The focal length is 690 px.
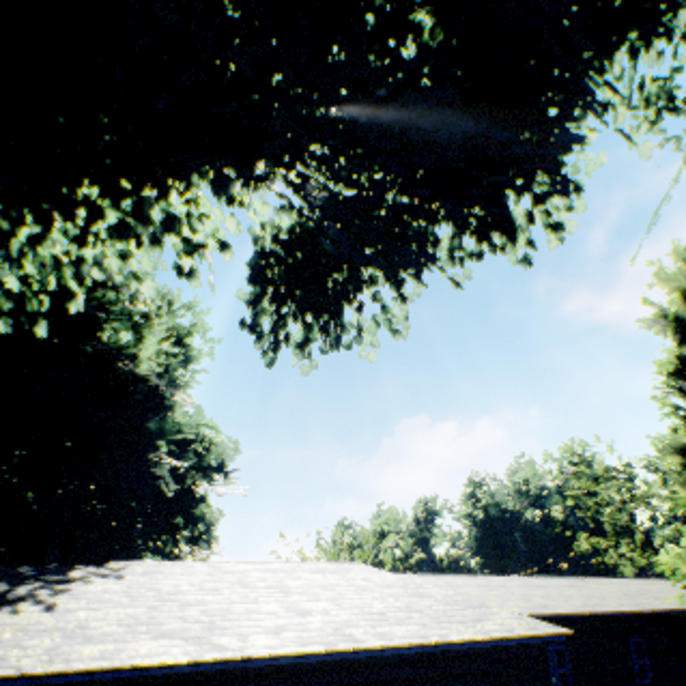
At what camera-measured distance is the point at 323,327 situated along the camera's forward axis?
10.4 meters

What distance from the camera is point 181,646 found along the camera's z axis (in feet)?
25.1

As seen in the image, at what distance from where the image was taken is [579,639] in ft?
71.1

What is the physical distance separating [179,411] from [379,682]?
2003 centimetres

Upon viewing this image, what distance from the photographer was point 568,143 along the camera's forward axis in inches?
210

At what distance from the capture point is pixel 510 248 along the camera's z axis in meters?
11.2

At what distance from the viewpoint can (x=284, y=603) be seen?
411 inches

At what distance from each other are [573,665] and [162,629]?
17474mm

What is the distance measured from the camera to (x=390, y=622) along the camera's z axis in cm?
953

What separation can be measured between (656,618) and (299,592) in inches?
785

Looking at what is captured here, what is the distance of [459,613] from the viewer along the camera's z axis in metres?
10.4

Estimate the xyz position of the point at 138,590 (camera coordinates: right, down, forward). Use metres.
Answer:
(-3.34, 4.08, 10.74)

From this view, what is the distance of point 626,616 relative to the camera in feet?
78.4

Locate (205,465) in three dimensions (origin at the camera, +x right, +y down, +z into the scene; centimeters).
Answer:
(-629, 581, 3111)

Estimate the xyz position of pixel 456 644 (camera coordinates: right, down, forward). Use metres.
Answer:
(1.57, 4.15, 8.80)
